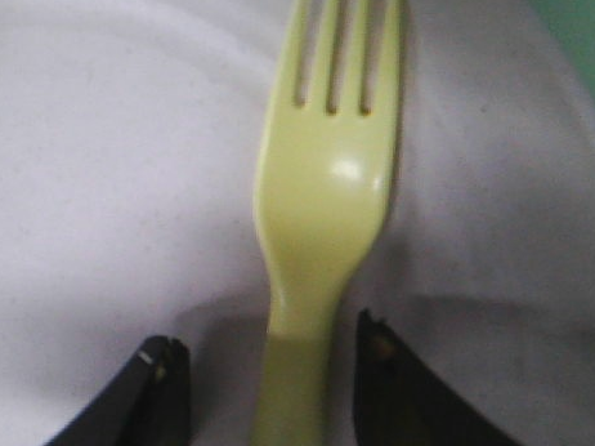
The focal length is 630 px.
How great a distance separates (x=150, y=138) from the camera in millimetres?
123

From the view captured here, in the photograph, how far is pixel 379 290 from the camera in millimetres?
124

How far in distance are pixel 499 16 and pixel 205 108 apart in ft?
0.183

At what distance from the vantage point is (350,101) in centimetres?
11.2

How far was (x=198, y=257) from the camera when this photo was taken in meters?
0.127

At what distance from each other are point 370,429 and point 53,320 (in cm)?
6.8

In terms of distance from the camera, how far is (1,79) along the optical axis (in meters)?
0.121

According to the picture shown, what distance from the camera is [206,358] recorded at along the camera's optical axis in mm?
128

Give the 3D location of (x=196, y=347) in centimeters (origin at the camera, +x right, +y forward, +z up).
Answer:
(-2.0, 12.8, -2.5)

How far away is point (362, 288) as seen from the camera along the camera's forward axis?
12.4 centimetres

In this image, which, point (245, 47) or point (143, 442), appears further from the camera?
point (245, 47)

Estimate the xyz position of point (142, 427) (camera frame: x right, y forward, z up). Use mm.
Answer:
(-21, 84, -27)

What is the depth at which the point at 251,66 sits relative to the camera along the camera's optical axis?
0.119m

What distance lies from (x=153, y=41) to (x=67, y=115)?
2.3 centimetres

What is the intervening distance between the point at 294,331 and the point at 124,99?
5.6 centimetres

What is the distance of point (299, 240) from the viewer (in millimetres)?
116

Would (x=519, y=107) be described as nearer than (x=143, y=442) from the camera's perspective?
No

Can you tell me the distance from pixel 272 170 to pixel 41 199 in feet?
0.159

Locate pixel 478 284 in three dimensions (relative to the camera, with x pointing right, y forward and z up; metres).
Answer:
(0.033, 0.119, -0.011)

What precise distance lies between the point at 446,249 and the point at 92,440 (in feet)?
0.234

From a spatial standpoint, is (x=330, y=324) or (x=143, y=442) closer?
(x=143, y=442)
